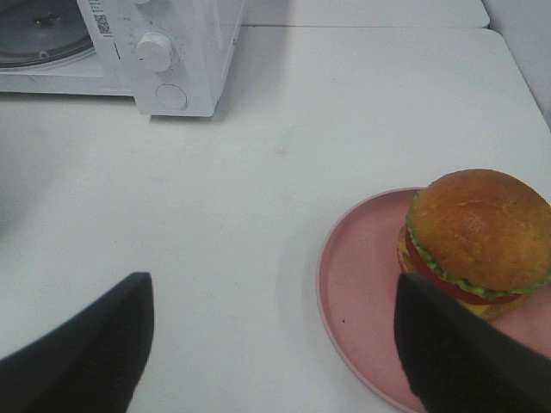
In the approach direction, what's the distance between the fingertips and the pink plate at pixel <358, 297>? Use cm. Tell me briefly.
21.7 cm in the pointing direction.
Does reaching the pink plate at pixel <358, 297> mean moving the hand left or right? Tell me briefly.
Easy: right.
